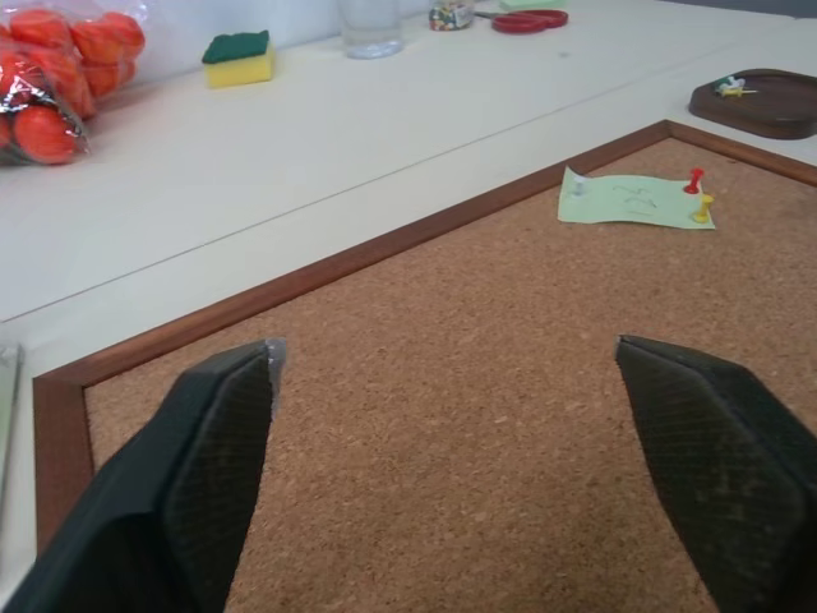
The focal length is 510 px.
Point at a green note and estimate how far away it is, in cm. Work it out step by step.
Location: (654, 201)
Edge pixels: (561, 194), (699, 205)
Apparent span = √((699 − 561)² + (205 − 194)²) = 138 px
Real span ≈ 7.0 cm
Depth = focal length × real span / apparent span = 510 × 7.0 / 138 = 25.9 cm
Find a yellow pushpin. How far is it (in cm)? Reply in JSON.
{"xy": [702, 216], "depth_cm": 25.1}
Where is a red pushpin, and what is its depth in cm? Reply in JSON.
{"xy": [691, 188], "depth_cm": 27.2}
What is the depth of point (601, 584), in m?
0.13
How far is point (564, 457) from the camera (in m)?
0.16
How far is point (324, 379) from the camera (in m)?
0.20
